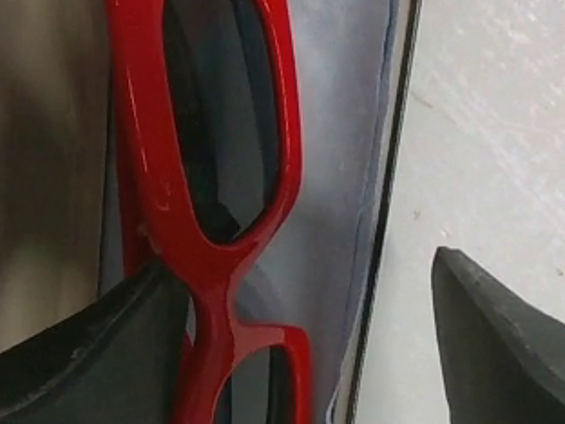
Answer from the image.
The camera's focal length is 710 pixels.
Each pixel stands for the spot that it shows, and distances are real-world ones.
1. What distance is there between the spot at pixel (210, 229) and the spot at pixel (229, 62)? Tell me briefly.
Estimated: 0.033 metres.
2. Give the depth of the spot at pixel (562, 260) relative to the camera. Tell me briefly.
Estimated at 0.177 metres.
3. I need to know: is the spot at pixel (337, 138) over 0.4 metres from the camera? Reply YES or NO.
NO.
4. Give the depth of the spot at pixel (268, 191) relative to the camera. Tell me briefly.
It's about 0.151 metres away.
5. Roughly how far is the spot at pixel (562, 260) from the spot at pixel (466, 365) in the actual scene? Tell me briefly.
Just about 0.068 metres.
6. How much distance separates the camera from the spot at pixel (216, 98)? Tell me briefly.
Its depth is about 0.141 metres.
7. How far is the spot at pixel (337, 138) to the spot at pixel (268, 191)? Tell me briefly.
I'd say 0.024 metres.
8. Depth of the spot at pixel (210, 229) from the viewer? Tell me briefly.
0.139 metres, roughly.
